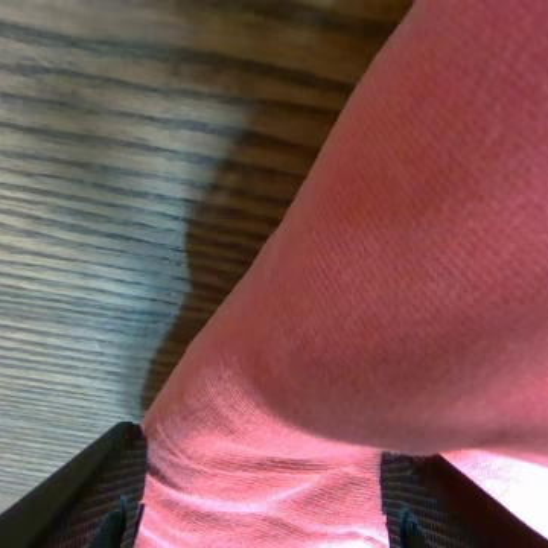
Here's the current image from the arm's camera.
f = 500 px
Operator: Check the distance from my fingertips to the fabric at 484,312.
Robot: The fabric at 484,312 is located 1.9 in from the end effector's fingertips.
